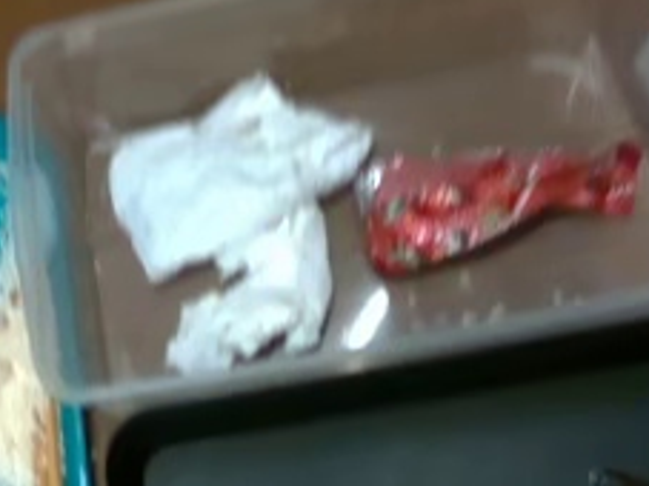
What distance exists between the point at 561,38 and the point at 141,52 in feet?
0.75

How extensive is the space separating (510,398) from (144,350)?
0.17m

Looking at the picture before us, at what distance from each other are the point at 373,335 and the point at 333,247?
1.95 inches

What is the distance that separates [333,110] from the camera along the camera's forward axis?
0.52 m

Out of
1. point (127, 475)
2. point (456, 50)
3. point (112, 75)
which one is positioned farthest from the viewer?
point (456, 50)

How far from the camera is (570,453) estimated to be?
0.45 m

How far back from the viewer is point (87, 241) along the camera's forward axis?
0.49m

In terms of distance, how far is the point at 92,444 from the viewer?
44.6cm

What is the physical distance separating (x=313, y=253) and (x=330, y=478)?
10.6 centimetres

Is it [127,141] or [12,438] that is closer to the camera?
[12,438]

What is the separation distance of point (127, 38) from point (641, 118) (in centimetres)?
26.1

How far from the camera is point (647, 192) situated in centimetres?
49.4

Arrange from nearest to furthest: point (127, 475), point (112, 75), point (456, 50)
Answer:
point (127, 475) → point (112, 75) → point (456, 50)

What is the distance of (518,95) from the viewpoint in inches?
20.54

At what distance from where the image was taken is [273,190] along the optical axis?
474mm

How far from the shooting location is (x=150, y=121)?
0.51 m

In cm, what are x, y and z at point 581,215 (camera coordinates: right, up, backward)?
(12.2, 1.5, -49.1)

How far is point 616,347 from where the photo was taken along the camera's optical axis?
0.45m

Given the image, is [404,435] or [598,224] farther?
[598,224]

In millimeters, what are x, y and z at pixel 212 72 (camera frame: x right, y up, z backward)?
(-61, 92, -498)

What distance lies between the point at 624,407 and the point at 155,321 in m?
0.22

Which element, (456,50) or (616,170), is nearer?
(616,170)

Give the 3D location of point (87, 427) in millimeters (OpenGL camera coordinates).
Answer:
(-117, -91, -448)
